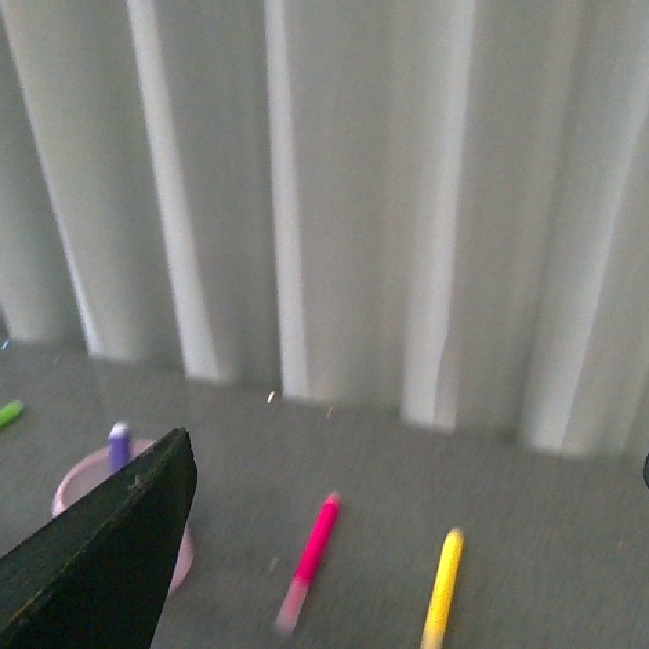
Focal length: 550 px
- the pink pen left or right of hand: Left.
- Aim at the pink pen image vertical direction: Down.
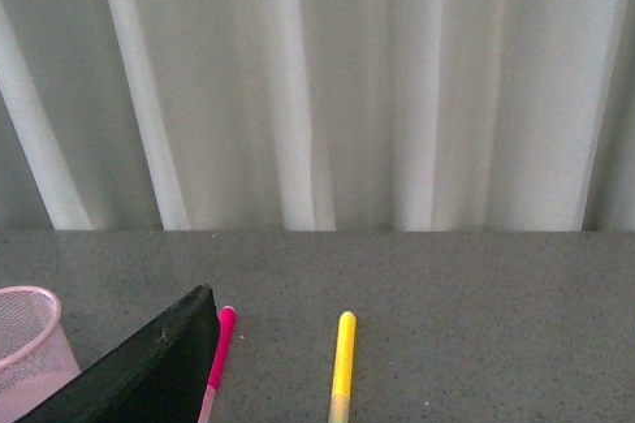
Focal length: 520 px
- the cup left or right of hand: Left.
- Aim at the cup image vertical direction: Down.
